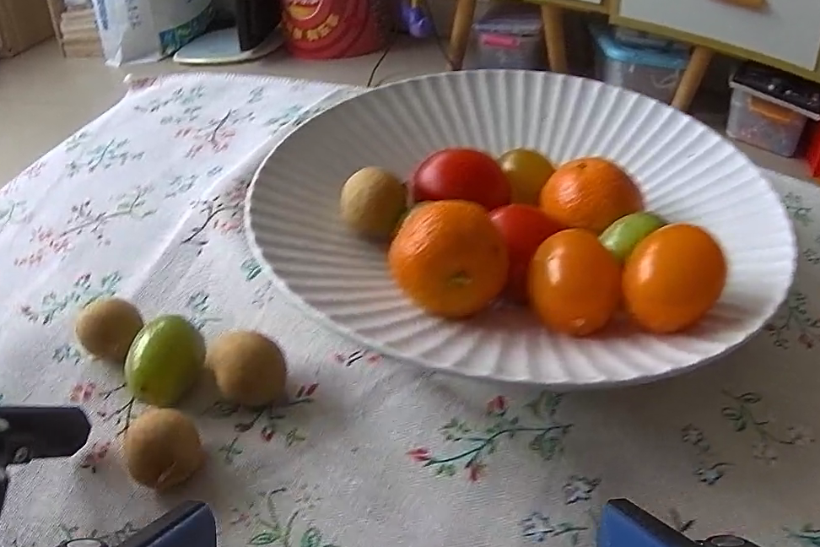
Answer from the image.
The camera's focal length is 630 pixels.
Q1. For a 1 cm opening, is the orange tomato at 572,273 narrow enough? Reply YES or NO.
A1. NO

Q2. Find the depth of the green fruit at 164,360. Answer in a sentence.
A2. The green fruit at 164,360 lies at roughly 20.0 cm from the camera.

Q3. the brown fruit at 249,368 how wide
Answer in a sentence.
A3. The real width of the brown fruit at 249,368 is roughly 2.5 cm.

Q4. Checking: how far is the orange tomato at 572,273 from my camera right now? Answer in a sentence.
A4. The estimated depth of the orange tomato at 572,273 from the camera is 18.2 cm.

